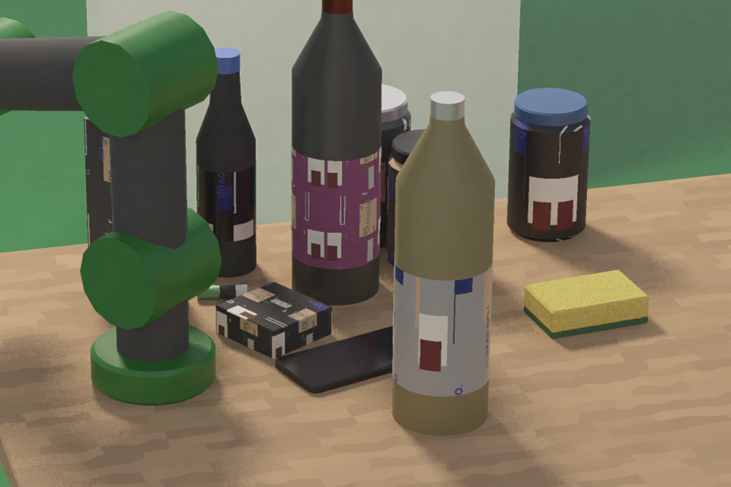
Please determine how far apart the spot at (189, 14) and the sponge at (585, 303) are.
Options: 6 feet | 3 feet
6 feet
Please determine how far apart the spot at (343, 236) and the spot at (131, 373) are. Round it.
1 foot.
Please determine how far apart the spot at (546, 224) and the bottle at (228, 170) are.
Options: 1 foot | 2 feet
1 foot
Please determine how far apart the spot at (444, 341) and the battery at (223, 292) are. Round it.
1 foot.
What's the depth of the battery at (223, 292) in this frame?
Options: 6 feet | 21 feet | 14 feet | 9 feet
9 feet
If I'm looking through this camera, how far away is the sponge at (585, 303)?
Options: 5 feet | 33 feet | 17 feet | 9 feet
9 feet
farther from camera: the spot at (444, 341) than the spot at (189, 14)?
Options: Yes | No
No
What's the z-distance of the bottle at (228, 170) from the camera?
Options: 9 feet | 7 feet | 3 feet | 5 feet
9 feet
